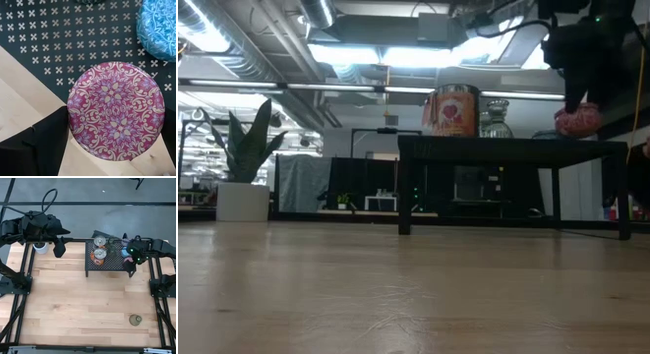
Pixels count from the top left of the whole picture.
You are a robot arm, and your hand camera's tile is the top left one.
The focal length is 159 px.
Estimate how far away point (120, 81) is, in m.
0.099
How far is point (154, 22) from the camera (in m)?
0.108
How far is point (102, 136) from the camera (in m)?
0.098
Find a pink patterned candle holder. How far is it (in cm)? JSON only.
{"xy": [115, 117], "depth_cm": 9.8}
